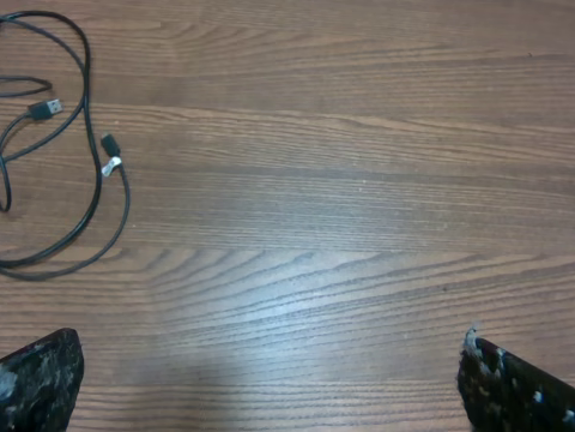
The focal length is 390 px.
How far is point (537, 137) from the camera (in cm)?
47.3
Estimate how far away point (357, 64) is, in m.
0.48
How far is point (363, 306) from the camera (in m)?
0.38
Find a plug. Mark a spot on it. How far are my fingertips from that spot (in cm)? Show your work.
Where the fingertips would meet: pixel (272, 354), depth ≈ 9.5 cm
Plug: pixel (43, 109), depth ≈ 39.8 cm
Ahead = object depth - fingertip depth = 39.8 - 9.5 = 30.3 cm
Right of the fingertips ≈ -23.9 cm
Down from the fingertips ≈ -14.4 cm
Distance = √(ahead² + right² + down²) = √(30.3² + (-23.9)² + (-14.4)²) = 41.2 cm
